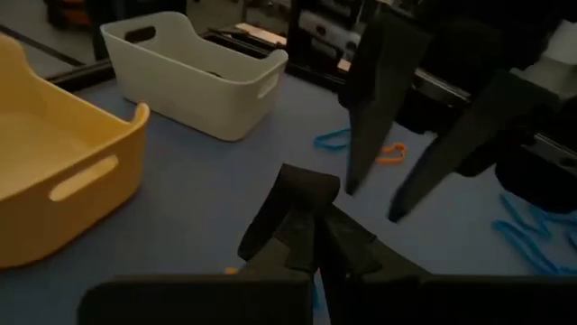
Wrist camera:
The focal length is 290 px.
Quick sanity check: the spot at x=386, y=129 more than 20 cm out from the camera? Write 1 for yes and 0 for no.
0
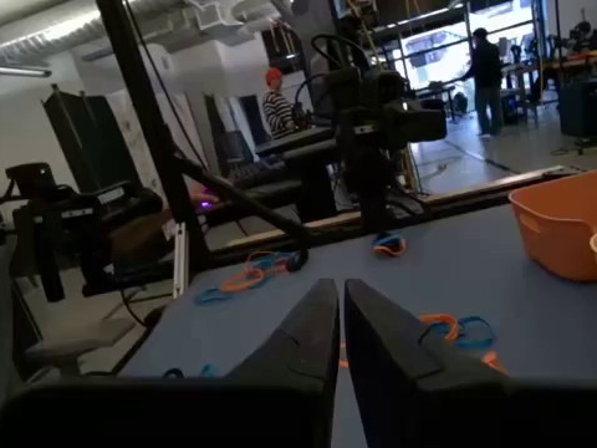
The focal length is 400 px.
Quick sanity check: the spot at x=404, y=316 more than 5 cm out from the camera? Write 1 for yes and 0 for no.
1
